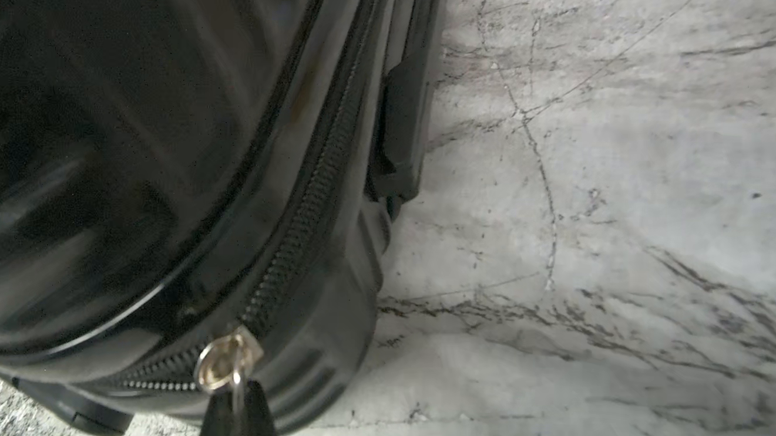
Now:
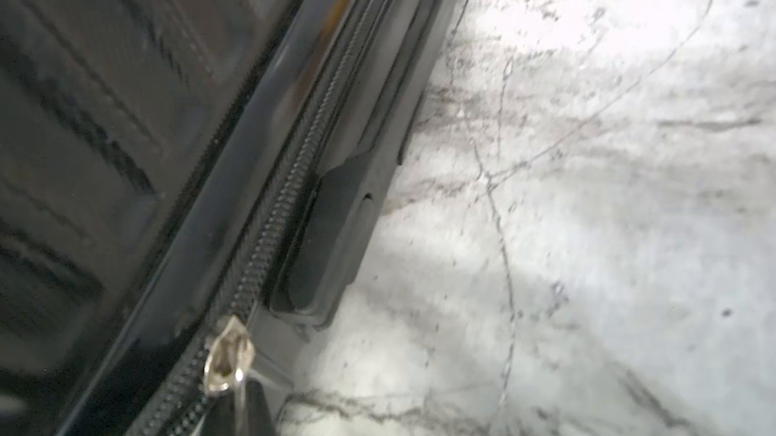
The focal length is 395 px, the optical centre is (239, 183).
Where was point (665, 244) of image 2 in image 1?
[693, 148]
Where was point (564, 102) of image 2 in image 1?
[591, 47]
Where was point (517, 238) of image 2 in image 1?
[554, 158]
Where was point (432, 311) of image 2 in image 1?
[477, 223]
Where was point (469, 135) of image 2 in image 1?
[503, 81]
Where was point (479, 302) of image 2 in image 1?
[521, 211]
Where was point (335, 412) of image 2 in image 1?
[390, 312]
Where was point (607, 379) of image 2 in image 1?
[646, 259]
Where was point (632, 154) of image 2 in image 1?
[658, 80]
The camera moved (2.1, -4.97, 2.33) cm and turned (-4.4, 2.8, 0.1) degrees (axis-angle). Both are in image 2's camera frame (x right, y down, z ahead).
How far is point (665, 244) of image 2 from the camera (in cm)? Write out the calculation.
In image 1: (693, 148)
Lens distortion: small
Without the rotation = (693, 148) rotated by (4.4, -2.8, -0.1) degrees = (654, 119)
Disparity in y = 119 − 244 = -125 px
Pixels from centre = 119 − 183 = -64 px
Depth = (focal length × move down − pixels from centre × move ahead) ÷ disparity = (395 × (-4.97) − (-64) × 2.33) ÷ (-125) = (-1963.15 − (-149.12)) ÷ (-125) = -1814.03 ÷ (-125) = 14.5 cm
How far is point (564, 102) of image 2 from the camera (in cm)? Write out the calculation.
In image 1: (591, 47)
Lens distortion: small, but non-square pixels can throw off triangulation
Depth by eye ≈ 19.8 cm
